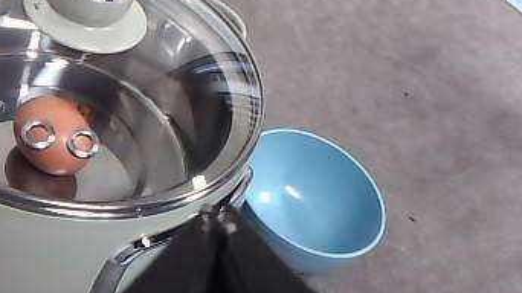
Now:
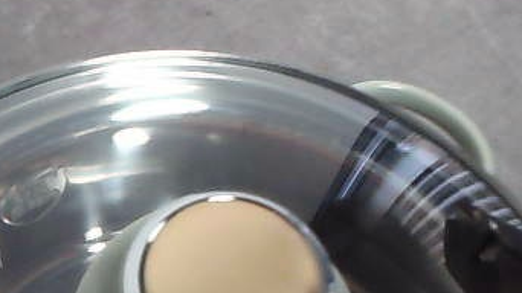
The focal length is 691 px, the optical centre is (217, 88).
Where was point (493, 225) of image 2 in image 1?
on the gripper
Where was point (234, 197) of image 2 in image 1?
out of view
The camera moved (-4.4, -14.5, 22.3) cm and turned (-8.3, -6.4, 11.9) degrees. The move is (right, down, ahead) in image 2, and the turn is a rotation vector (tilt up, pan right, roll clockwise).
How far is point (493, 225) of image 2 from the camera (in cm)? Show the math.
Same point in image 1: it moves with the camera, so can't triangulate
Depth ≈ 11.8 cm
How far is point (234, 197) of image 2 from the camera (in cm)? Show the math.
Same point in image 1: out of view, so can't triangulate
Depth ≈ 16.3 cm
